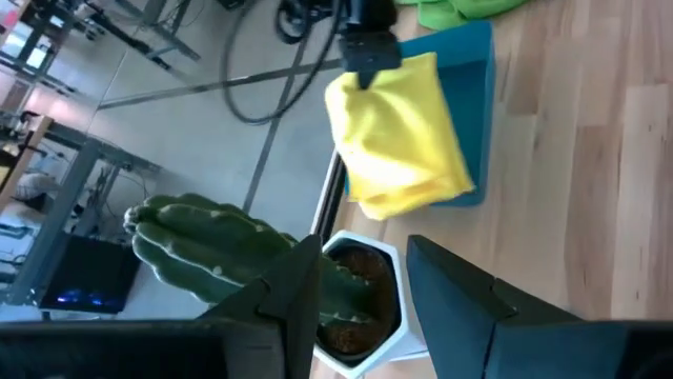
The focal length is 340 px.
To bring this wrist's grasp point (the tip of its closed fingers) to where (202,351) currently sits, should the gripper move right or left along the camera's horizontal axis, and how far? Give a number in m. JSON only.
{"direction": "left", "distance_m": 0.024}

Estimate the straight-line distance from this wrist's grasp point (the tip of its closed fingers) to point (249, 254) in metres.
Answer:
0.132

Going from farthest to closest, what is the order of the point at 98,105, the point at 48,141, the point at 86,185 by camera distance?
the point at 98,105 > the point at 86,185 > the point at 48,141

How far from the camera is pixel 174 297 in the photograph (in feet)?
6.849

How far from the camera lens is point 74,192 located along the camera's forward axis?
2271 mm

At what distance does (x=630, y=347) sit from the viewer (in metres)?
0.035

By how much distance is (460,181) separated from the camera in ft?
1.251

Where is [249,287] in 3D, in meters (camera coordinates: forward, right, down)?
(0.069, -0.018, 0.019)

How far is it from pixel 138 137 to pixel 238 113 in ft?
4.784

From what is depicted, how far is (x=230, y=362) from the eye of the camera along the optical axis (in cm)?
3.6

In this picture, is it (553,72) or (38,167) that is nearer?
(553,72)

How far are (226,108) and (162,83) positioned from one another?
1.324 meters

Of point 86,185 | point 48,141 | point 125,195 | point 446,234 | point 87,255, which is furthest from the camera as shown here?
point 125,195

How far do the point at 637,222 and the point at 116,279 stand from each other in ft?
9.061

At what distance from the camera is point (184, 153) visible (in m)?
2.754

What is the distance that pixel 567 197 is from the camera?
388mm

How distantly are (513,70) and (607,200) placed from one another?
22.1 cm

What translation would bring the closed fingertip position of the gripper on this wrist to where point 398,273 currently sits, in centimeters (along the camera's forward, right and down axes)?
(21.3, 4.6, 5.7)

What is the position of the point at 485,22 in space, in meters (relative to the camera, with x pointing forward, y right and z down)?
(0.455, 0.197, -0.228)

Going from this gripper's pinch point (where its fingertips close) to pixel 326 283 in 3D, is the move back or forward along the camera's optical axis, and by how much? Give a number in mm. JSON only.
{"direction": "forward", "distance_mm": 172}

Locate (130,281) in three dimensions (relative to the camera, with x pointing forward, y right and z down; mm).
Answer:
(2399, -1478, 633)

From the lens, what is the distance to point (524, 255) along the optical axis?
0.393 metres

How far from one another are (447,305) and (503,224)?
1.263 ft

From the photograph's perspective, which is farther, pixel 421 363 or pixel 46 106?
pixel 46 106

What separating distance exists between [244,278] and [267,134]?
6.946 ft

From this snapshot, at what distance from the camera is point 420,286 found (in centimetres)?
9.3
